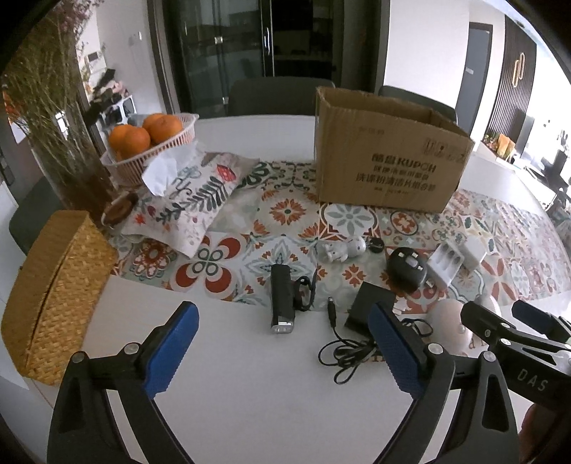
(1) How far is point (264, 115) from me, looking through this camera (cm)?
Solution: Roughly 60.7cm.
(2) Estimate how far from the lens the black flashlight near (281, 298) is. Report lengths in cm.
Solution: The camera is 21.2cm from the black flashlight near (281, 298).
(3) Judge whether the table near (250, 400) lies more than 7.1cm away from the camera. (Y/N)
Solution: Y
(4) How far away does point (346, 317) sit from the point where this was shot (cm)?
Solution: Estimated at 22.3cm.
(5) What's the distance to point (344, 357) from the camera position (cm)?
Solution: 17.8cm.
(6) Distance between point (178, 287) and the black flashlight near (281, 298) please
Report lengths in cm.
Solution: Looks like 13.5cm.
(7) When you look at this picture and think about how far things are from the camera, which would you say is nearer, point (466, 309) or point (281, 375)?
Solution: Point (466, 309) is closest.
